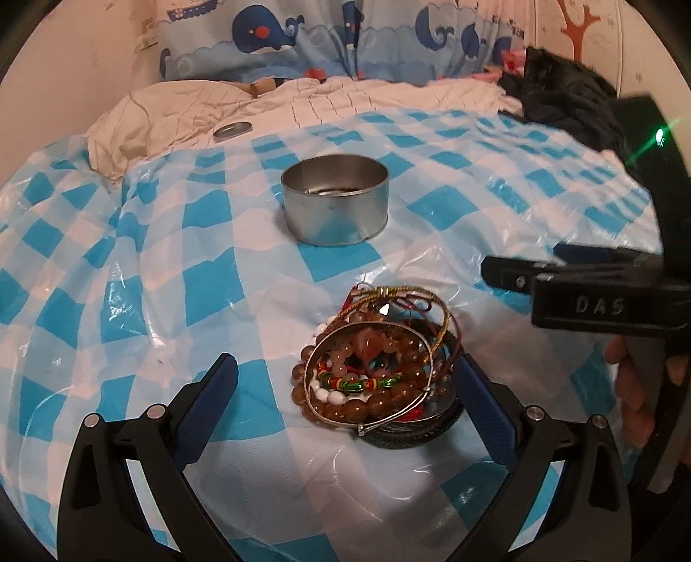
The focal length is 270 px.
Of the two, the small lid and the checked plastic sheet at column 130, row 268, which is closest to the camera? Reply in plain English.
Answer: The nearer one is the checked plastic sheet.
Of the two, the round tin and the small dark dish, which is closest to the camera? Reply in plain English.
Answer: The nearer one is the small dark dish.
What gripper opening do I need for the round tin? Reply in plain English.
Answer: I'd say 0.090m.
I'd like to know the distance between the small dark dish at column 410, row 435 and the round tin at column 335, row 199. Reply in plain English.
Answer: About 0.164m apart.
